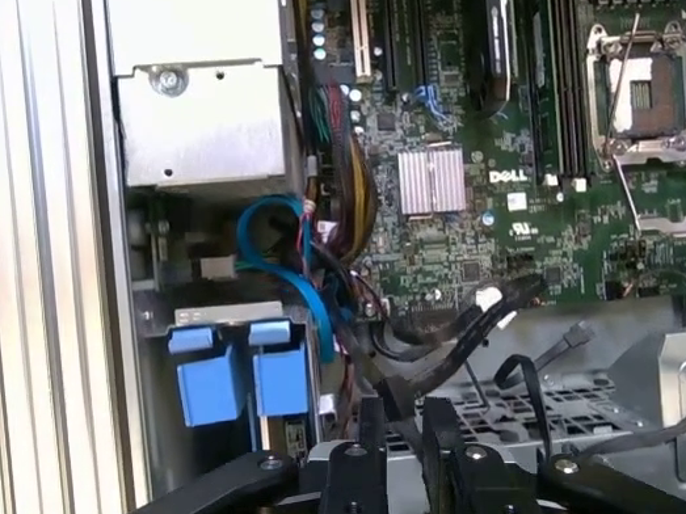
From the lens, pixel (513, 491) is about 95 millimetres away.
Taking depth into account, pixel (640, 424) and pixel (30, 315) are 400 millimetres apart.
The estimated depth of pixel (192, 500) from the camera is 96 millimetres.
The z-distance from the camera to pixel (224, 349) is 223 millimetres.
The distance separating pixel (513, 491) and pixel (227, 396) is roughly 145 millimetres.
